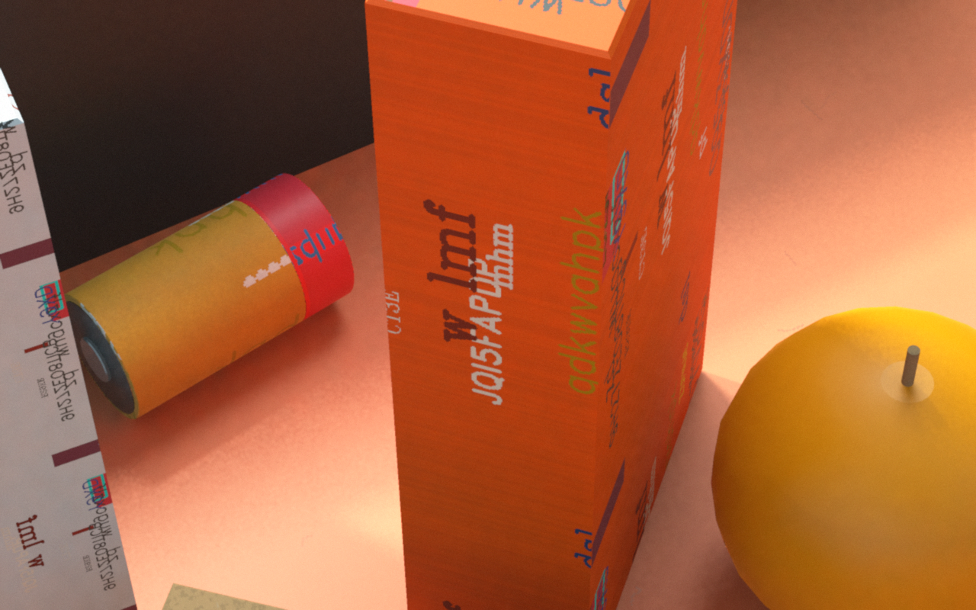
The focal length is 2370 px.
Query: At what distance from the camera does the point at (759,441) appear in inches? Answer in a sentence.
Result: Looking through the camera, the point at (759,441) is about 18.9 inches away.
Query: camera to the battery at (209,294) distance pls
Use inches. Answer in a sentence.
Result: The battery at (209,294) sits 21.2 inches from the camera.
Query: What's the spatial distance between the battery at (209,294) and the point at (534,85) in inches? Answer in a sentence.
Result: Taking depth into account, the battery at (209,294) and the point at (534,85) are 7.4 inches apart.
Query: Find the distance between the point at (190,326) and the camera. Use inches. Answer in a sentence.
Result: Seen from the camera, the point at (190,326) lies at a depth of 21.2 inches.
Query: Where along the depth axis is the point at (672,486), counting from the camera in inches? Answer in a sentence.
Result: The point at (672,486) has a depth from the camera of 21.3 inches.
